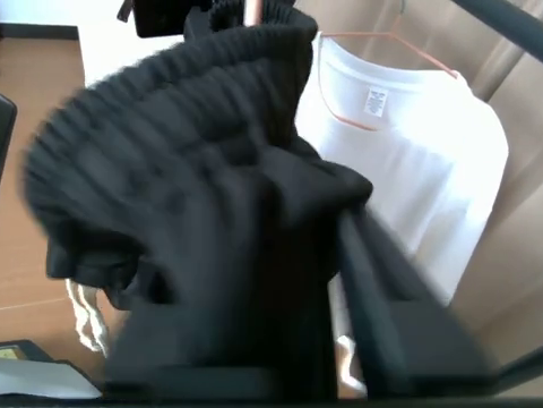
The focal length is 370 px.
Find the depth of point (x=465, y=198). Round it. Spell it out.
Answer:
fifty-eight centimetres
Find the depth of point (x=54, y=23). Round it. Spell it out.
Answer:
two hundred sixteen centimetres
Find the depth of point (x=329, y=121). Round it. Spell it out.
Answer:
fifty-nine centimetres
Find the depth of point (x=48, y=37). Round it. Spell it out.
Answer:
two hundred nineteen centimetres
